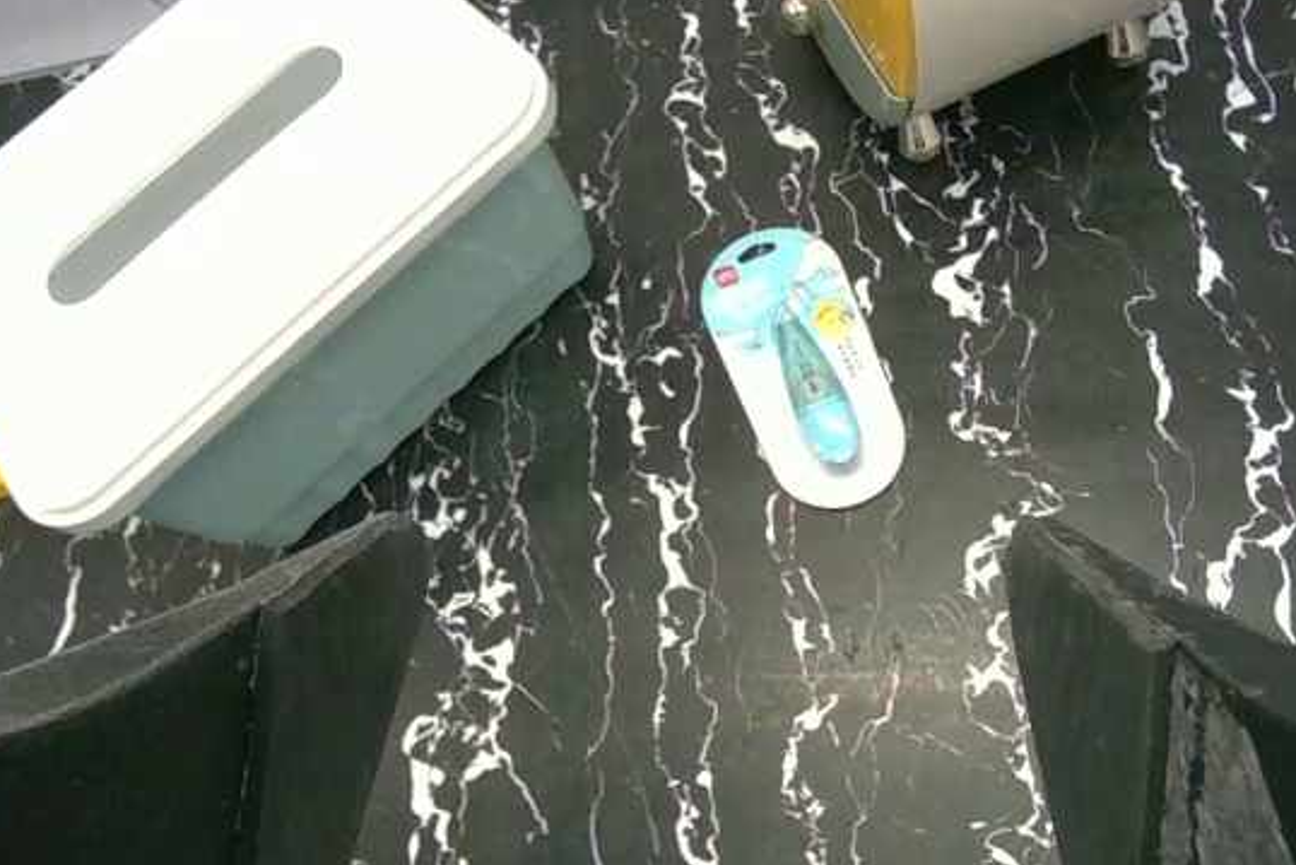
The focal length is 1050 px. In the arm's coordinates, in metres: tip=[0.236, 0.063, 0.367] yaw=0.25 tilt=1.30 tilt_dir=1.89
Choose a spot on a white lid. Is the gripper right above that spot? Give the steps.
White lid: at (104, 357)
Where the gripper would land: (916, 767)
Gap right in the picture ≈ -0.323 m
Gap up in the picture ≈ 0.162 m
Picture right, in the arm's axes = (cos(yaw), sin(yaw)) = (cos(0.25), sin(0.25)) = (0.969, 0.247)
Picture up, in the arm's axes = (-sin(yaw), cos(yaw)) = (-0.247, 0.969)
Move = gap right × picture right + gap up × picture up = -0.323 × (0.969, 0.247) + 0.162 × (-0.247, 0.969) = (-0.353, 0.077) m
Target = tip + move = (0.236, 0.063) + (-0.353, 0.077) = (-0.117, 0.140) m
Distance to move = √((-0.353)² + 0.077²) = 0.361 m
Lined up (within 0.02 m)? 0.361 ≥ 0.02, so no
